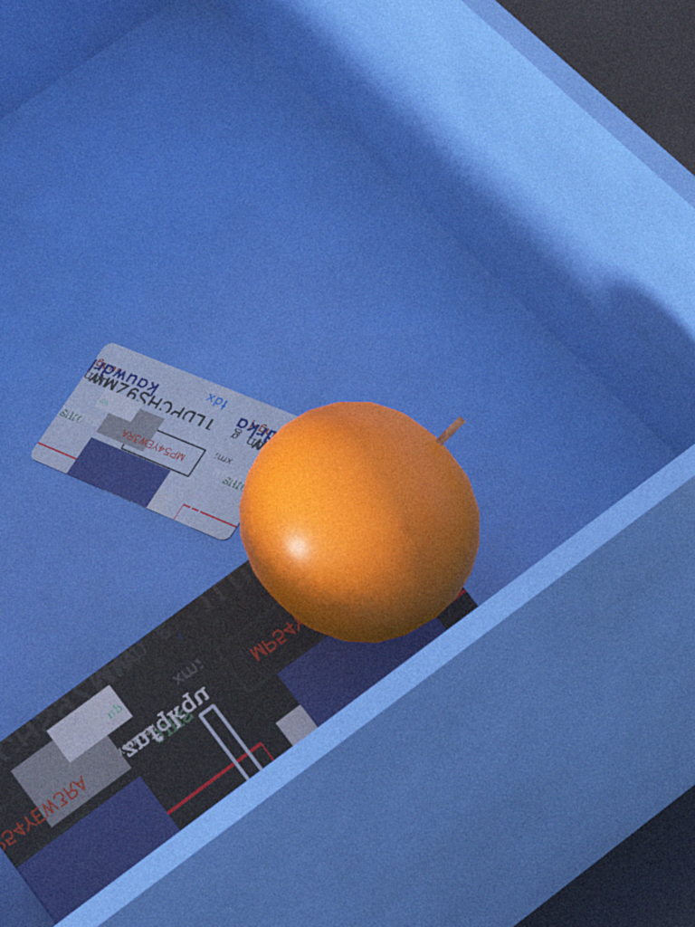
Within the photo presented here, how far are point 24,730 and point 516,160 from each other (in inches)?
9.24

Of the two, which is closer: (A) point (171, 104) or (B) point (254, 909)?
(B) point (254, 909)

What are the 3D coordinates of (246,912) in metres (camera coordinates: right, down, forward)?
(-0.026, 0.117, 0.638)

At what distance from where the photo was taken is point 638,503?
62.6 centimetres

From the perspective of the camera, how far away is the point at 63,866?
733 millimetres

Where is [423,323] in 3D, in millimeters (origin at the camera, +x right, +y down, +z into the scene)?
(27, -50, 874)

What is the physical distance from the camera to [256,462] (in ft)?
2.351

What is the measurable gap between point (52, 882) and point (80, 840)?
0.015 meters

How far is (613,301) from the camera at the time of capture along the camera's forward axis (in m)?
0.780

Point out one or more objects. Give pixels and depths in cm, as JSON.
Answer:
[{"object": "card", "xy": [160, 439], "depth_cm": 86.9}]

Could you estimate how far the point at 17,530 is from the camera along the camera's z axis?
0.862 m

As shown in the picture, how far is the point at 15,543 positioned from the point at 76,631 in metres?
0.044

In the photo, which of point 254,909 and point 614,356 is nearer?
point 254,909

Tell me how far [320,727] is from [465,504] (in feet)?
0.390

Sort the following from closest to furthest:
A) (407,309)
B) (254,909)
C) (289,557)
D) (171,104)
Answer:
(254,909), (289,557), (407,309), (171,104)

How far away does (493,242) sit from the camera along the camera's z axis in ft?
2.795

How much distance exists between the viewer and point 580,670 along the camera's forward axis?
26.08 inches

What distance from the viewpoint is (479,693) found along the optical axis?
63.6 centimetres
